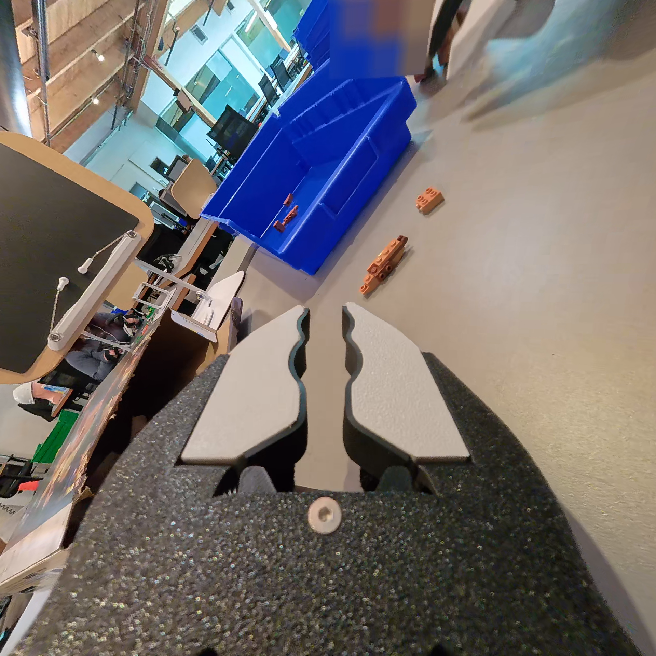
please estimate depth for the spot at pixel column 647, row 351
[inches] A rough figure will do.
Around 4 in
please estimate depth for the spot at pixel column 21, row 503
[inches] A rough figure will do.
Around 164 in
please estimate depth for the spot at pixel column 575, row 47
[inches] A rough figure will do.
Around 8 in
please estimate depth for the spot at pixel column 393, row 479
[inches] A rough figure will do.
Around 2 in
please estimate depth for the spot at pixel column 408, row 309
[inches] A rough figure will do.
Around 7 in
